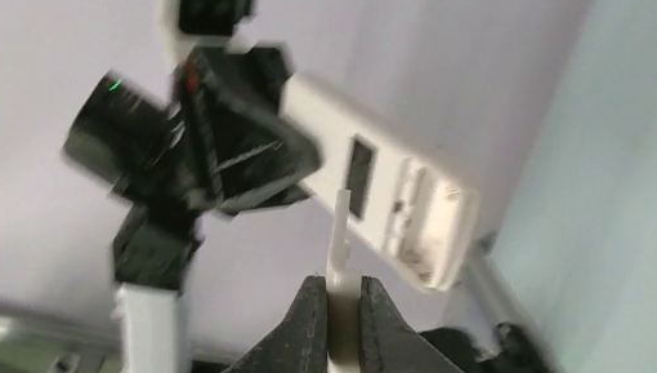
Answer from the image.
Find the distance between the point at (573, 231) and the camera. Answer in inches. Number only.
=> 23.7
What distance separates the point at (95, 39) from the camera in inches? Number only.
=> 29.1
What distance separates the point at (1, 226) from the camera in inches? Number only.
=> 32.4
